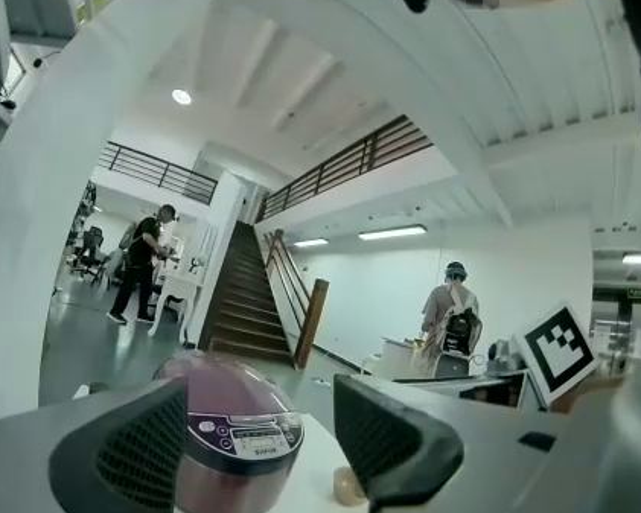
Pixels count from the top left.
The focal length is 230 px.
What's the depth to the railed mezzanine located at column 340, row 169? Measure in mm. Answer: Looks like 4076 mm.
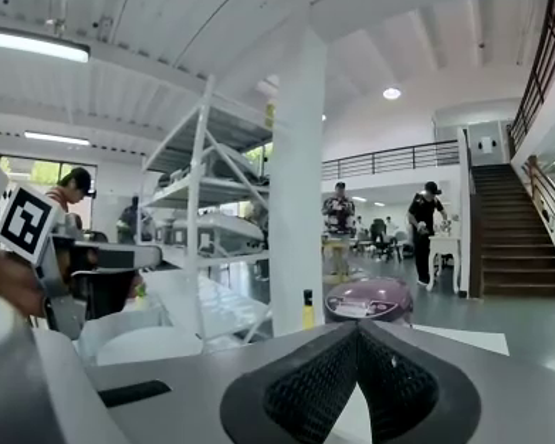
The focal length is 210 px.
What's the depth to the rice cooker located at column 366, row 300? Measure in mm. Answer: Looks like 543 mm.
